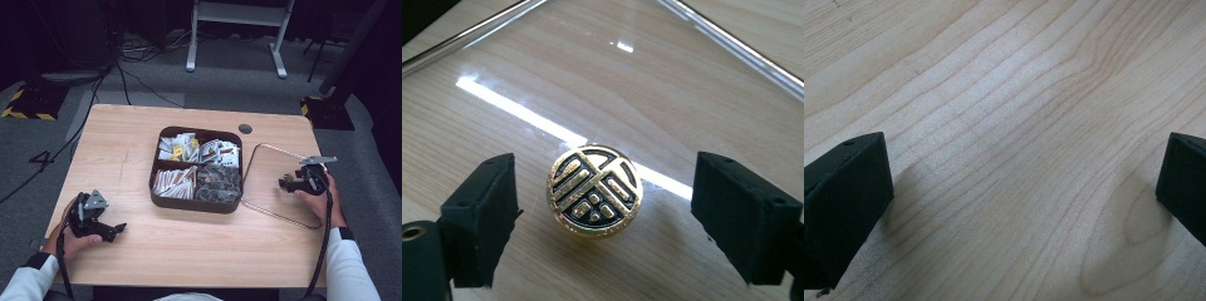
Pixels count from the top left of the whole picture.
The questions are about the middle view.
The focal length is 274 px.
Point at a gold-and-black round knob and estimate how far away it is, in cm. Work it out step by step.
Position in the image: (596, 189)
Edges: (552, 207), (637, 173)
Size in the image = √((637 - 552)² + (207 - 173)²) = 92 px
Actual size ≈ 3.4 cm
Distance from the camera = focal length · actual size / size in the image = 274 · 3.4 / 92 = 10.1 cm
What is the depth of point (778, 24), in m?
0.169
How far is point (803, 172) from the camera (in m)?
0.126
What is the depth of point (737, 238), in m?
0.071
